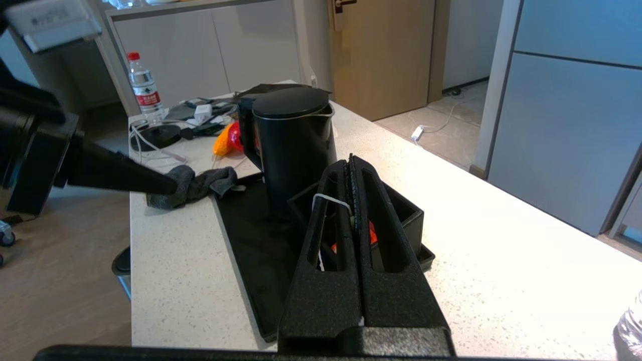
> So how far away from us is the kettle at 294,145 in this picture?
0.47 metres
> How much is the distance from point 65,301 to the kettle at 294,145?
1.69 metres
> depth of point 65,301
1.52 metres
> Tell me the distance from the viewpoint to point 48,330.
1.40 metres
> What's the distance from my viewpoint to point 68,275?
1.66 metres
> How far from the camera would you say point 92,272 is?
1.66 metres
> Point 103,110 vs point 592,258: is the first one farther from the camera?
Yes
> I want to know how far point 103,110 is from point 592,258.
4.69 metres
